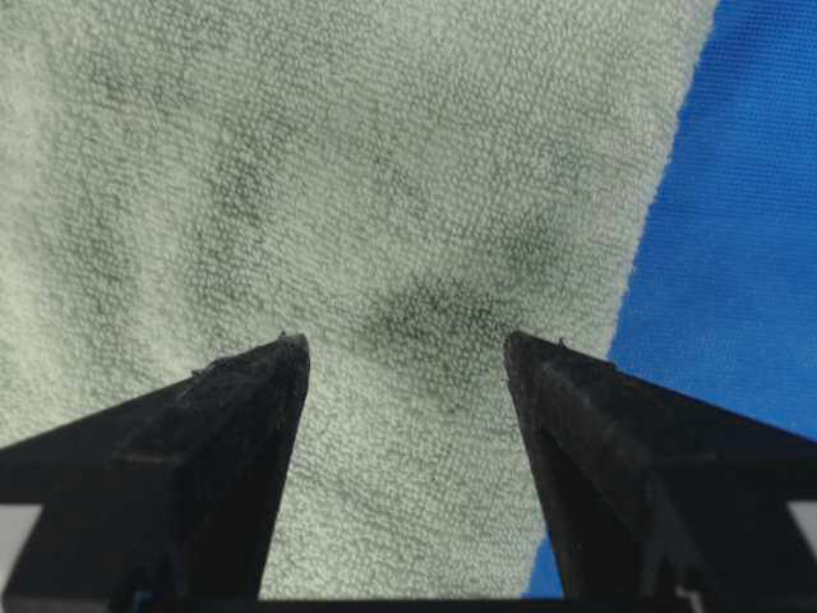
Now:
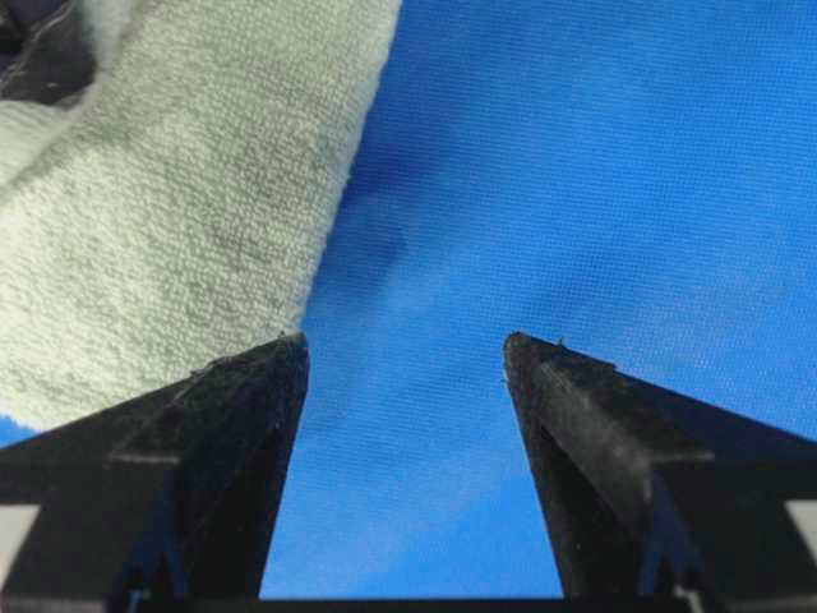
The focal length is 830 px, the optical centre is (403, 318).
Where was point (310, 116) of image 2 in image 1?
hidden
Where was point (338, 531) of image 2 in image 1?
out of view
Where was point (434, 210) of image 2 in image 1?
hidden
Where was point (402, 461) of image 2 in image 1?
out of view
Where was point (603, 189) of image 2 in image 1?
hidden
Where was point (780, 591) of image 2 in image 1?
on the gripper
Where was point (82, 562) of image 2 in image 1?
on the gripper
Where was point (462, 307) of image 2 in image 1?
hidden
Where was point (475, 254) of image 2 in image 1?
hidden
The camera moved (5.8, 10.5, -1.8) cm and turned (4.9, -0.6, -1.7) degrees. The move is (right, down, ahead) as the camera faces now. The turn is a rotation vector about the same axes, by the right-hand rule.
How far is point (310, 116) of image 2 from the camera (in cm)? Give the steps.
In image 1: hidden, so can't triangulate
Estimated depth ≈ 22.1 cm
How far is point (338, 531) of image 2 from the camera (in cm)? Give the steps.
In image 1: out of view, so can't triangulate
Estimated depth ≈ 26.3 cm
